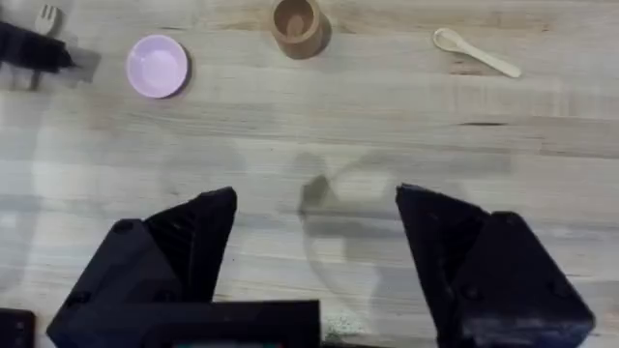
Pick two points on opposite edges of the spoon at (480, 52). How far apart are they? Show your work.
Real size ~ 10.9 cm
Opposite edges: (434, 34), (521, 69)
Size in pixels = sqrt((521 - 434)**2 + (69 - 34)**2) = 94 px
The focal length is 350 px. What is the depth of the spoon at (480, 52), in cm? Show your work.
Distance from the camera = focal length * real size / size in pixels = 350 * 10.9 / 94 = 40.6 cm
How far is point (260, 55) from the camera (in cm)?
44.3
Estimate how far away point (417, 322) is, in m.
0.43
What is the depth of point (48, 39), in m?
0.41
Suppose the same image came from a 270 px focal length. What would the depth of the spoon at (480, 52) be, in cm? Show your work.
Distance from the camera = focal length * real size / size in pixels = 270 * 10.9 / 94 = 31.3 cm
